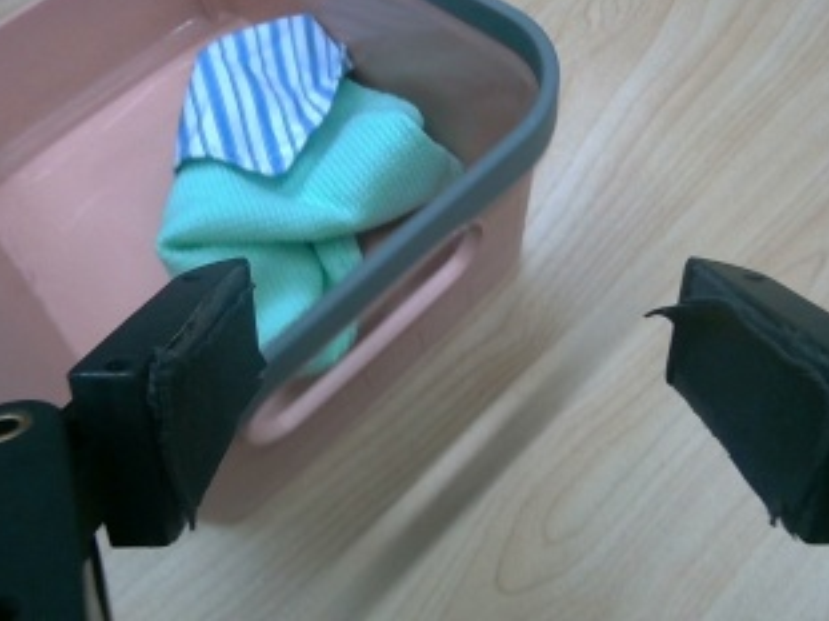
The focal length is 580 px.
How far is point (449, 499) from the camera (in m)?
0.199
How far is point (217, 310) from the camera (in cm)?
8.7
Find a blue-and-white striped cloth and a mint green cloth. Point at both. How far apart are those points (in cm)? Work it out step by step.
Blue-and-white striped cloth: pixel (267, 70), depth ≈ 23.4 cm
Mint green cloth: pixel (283, 219), depth ≈ 19.5 cm
Gap in the image plane ≈ 6.8 cm
Depth gap = 23.4 - 19.5 = 3.9 cm
Total distance = √(gap in the image plane² + depth gap²) = √(6.8² + 3.9²) = 7.8 cm
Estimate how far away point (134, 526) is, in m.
0.073
